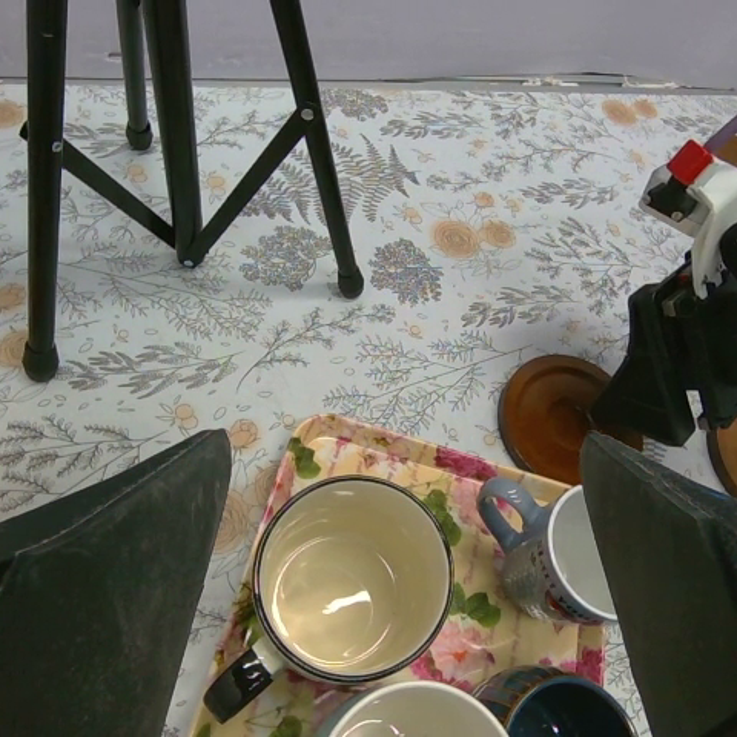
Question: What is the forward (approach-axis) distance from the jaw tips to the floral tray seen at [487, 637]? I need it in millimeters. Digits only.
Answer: 24

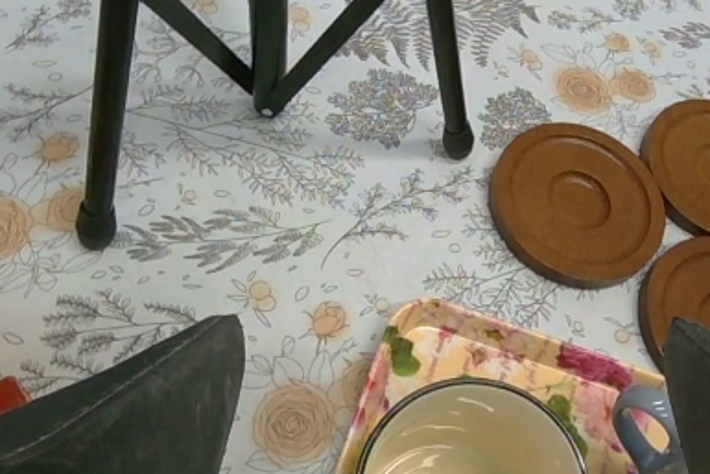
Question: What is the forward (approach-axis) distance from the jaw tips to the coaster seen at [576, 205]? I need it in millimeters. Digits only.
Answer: 219

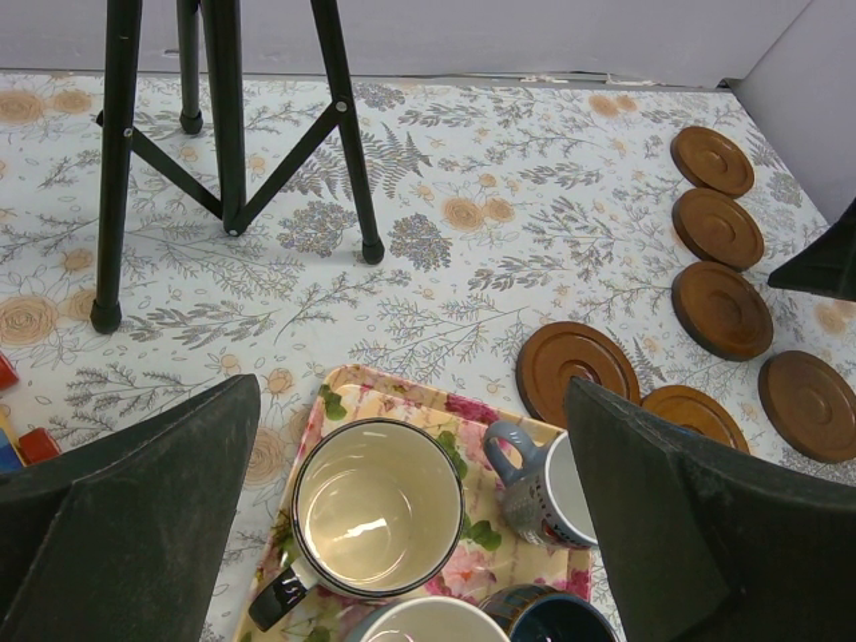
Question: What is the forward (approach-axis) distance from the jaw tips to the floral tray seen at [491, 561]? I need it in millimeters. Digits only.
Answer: 22

